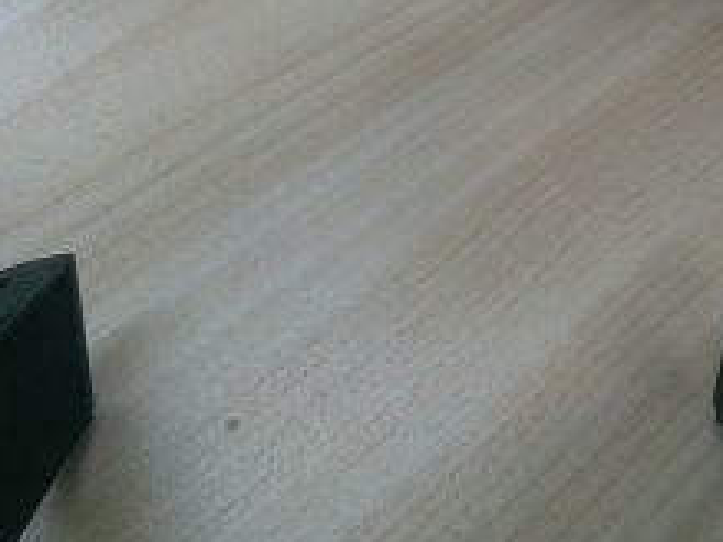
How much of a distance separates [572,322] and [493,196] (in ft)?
0.078

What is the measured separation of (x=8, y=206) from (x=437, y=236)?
0.223 ft

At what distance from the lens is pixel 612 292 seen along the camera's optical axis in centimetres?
10.9

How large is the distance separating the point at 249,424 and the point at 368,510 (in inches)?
0.77

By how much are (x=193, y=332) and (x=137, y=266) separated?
1.4 centimetres

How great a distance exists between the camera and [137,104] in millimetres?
121

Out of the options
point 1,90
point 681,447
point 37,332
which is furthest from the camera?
point 1,90

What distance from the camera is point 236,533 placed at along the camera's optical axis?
92 millimetres

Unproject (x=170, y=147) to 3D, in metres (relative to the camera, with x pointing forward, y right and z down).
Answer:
(0.117, -0.032, -0.021)

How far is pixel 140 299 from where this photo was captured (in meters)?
0.106

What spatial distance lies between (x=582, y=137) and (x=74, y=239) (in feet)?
0.279

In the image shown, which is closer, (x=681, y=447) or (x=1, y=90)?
(x=681, y=447)

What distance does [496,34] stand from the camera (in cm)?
13.1

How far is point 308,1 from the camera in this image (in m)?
0.133

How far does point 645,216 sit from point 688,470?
40 millimetres

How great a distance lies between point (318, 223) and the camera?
0.112 m

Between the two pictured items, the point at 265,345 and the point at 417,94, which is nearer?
the point at 265,345

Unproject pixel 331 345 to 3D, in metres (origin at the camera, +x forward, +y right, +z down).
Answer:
(0.104, -0.004, 0.011)

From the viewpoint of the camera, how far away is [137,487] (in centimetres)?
9.4

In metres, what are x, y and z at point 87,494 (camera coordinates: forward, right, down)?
(0.094, -0.036, 0.029)

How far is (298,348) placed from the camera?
103mm

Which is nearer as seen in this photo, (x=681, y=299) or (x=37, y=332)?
(x=37, y=332)

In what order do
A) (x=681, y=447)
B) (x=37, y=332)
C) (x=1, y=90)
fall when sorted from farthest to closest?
1. (x=1, y=90)
2. (x=681, y=447)
3. (x=37, y=332)
